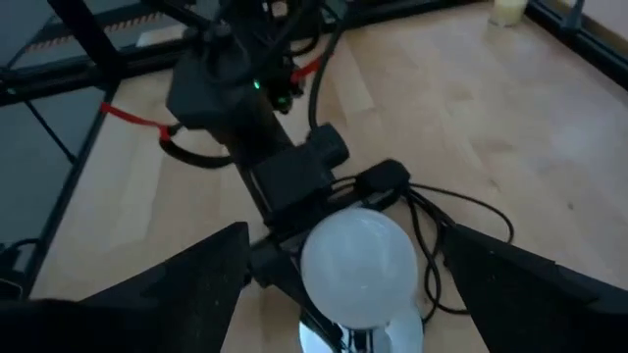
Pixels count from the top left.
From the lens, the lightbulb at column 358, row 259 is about 15.7 cm away.
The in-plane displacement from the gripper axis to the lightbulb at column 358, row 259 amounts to 1.0 cm right and 3.7 cm down.
